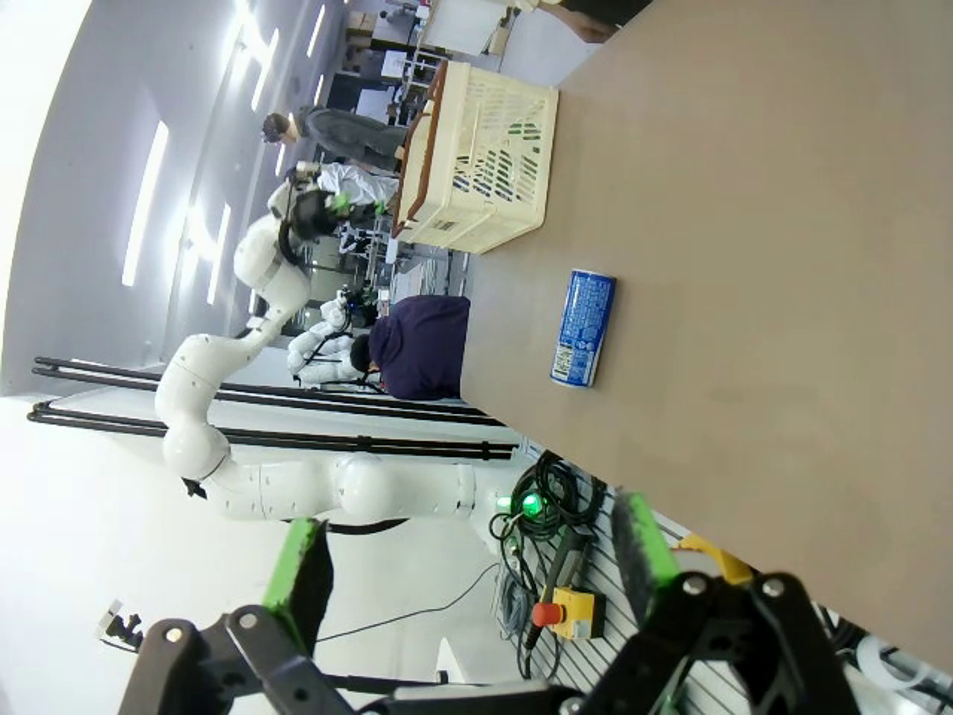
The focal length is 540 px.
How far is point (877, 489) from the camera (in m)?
0.250
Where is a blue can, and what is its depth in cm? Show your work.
Location: (584, 329)
Endpoints: (570, 386), (595, 273)
Size in the image = √((595 − 570)² + (386 − 273)²) = 116 px
Actual size ≈ 13.2 cm
Depth = focal length × actual size / size in the image = 540 × 13.2 / 116 = 61.4 cm
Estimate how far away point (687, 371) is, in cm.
45.8
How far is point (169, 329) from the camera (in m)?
3.094
